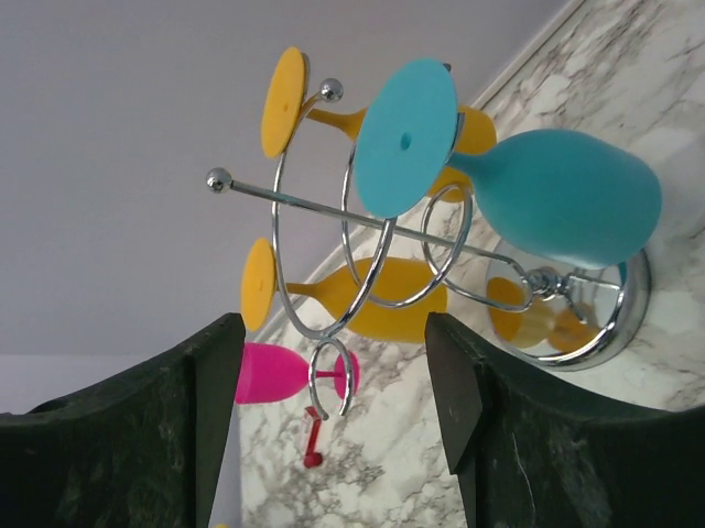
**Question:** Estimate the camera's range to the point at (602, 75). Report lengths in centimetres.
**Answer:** Roughly 38.0cm.

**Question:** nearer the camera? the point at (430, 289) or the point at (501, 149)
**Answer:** The point at (501, 149), by the look of it.

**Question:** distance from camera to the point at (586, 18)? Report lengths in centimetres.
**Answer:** It's 40.3cm away.

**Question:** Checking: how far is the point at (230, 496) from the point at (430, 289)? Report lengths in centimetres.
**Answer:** Close to 91.4cm.

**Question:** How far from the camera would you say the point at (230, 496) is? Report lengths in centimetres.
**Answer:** Estimated at 96.9cm.

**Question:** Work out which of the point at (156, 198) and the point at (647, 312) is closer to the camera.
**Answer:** The point at (647, 312) is in front.

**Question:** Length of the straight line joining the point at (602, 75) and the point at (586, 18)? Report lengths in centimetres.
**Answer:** The distance is about 6.8cm.

